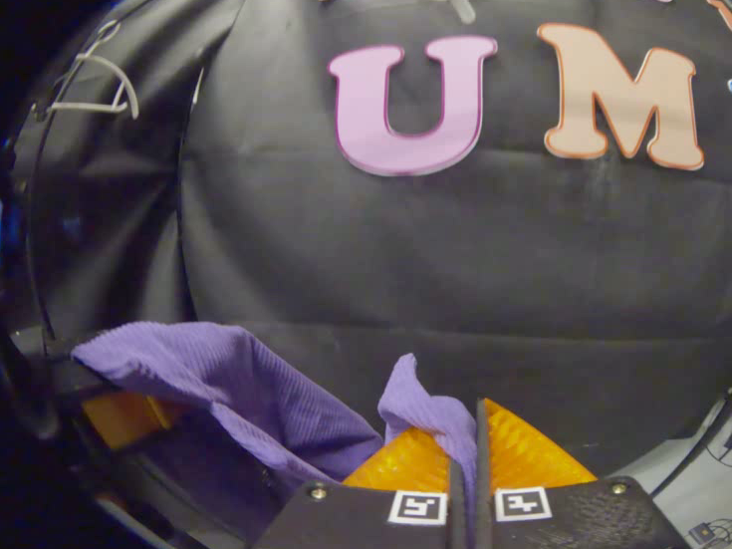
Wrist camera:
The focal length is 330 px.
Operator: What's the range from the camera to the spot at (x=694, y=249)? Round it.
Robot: 0.34 meters.
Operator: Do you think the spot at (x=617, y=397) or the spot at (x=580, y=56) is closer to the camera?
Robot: The spot at (x=580, y=56).
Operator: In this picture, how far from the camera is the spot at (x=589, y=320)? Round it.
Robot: 0.43 meters.
